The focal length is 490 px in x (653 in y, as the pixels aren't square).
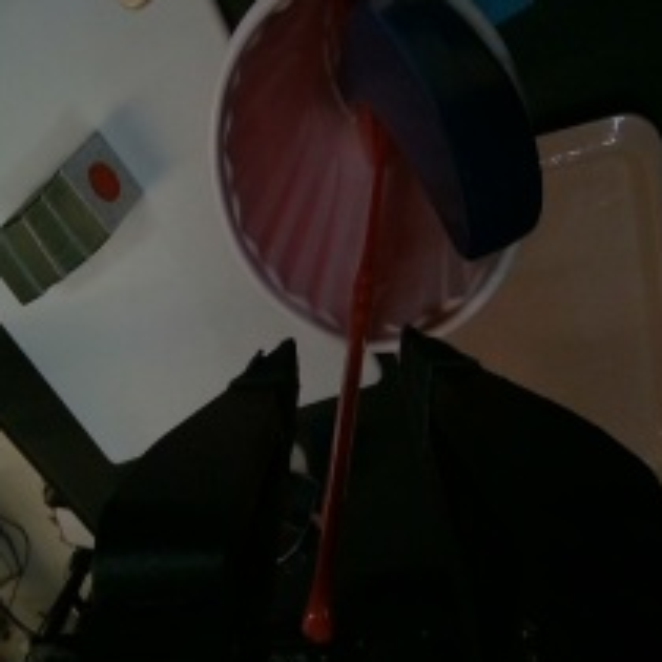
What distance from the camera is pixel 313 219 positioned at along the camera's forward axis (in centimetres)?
19.9

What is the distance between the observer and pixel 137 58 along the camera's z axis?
0.257m

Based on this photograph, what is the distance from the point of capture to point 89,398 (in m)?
0.413

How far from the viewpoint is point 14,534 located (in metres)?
2.358

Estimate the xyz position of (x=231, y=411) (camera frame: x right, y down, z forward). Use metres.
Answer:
(-0.020, 0.012, 0.100)

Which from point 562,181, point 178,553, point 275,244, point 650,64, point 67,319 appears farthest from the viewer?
point 67,319

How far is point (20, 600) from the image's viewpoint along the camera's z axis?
2726 mm

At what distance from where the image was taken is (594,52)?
0.707 ft

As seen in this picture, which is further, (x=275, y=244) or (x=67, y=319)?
(x=67, y=319)

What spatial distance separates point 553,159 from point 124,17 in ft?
0.735

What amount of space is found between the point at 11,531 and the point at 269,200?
2.740m

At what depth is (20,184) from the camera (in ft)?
1.032

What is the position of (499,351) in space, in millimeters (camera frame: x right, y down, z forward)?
(103, 9, 303)

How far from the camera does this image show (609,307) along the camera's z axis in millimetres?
272

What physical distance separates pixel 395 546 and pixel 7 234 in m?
0.334

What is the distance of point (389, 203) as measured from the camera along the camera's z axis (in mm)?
200

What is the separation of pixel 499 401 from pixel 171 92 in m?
0.231

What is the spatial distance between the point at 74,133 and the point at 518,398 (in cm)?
28.6

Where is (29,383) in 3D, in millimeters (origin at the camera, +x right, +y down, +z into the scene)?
(-259, 34, 420)

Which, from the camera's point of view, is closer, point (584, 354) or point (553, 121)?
point (553, 121)

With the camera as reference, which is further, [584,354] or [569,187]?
[584,354]

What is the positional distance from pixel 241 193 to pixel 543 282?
0.183 meters

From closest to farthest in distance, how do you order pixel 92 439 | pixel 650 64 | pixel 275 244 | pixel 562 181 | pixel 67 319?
1. pixel 275 244
2. pixel 650 64
3. pixel 562 181
4. pixel 67 319
5. pixel 92 439
